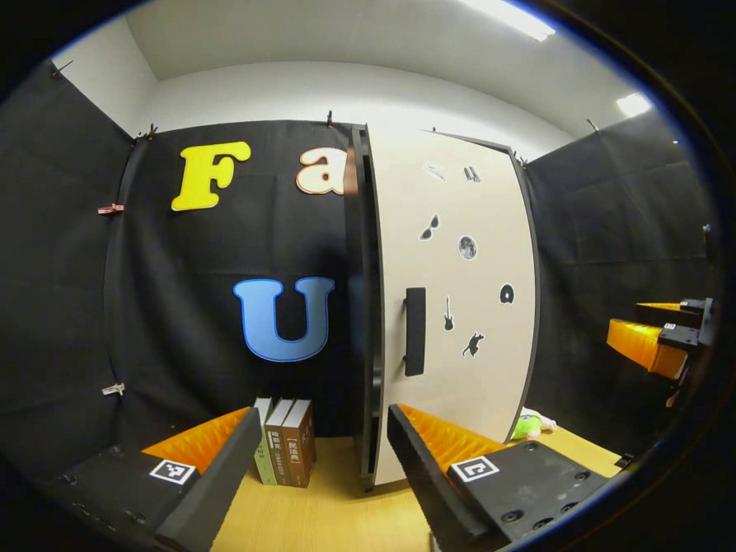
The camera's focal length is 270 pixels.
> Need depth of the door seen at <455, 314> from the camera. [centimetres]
Its depth is about 44.6 centimetres.
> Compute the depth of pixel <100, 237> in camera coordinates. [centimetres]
Pixel <100, 237> sits about 50.6 centimetres away.
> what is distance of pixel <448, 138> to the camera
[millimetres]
That's 476 millimetres.
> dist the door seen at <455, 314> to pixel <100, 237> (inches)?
Straight line: 40.5 inches.
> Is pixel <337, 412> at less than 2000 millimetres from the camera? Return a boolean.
True
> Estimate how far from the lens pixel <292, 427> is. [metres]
Around 0.467 metres.
